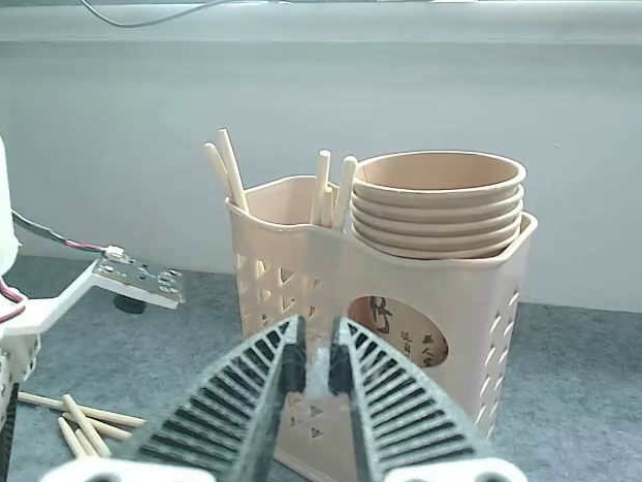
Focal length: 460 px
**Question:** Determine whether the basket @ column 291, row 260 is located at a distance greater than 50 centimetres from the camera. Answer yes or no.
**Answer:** no

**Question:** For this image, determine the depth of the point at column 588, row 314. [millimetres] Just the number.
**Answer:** 443

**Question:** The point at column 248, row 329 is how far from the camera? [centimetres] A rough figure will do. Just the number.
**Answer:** 27

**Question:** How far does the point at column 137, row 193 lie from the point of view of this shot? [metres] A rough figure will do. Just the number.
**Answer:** 0.53

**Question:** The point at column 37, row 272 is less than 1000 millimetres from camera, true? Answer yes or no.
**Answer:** yes

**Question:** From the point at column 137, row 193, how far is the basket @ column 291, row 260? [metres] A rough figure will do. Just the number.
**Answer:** 0.37

